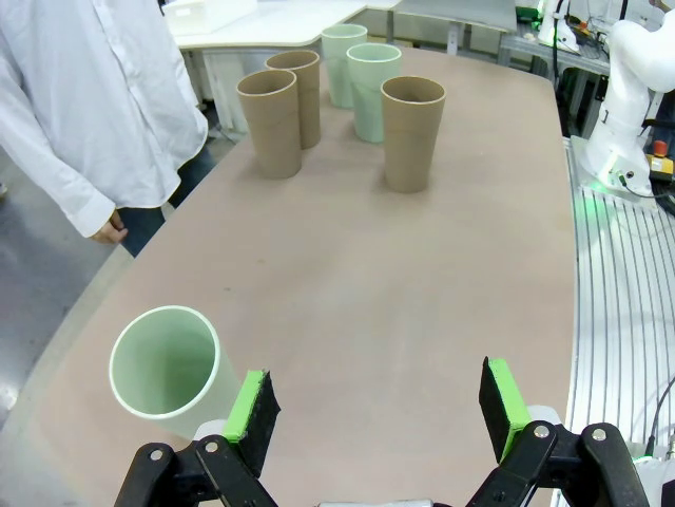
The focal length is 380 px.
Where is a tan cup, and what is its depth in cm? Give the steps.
Pixel: (416, 139)
Edges: (384, 135), (437, 133)
Size in the image = √((437 - 384)² + (135 - 133)²) = 53 px
True size ≈ 7.2 cm
Depth = focal length · true size / size in the image = 380 · 7.2 / 53 = 51.6 cm
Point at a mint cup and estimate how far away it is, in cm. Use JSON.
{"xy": [339, 37], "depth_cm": 61.7}
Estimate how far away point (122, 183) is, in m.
0.690
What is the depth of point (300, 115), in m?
0.599
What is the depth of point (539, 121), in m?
0.709
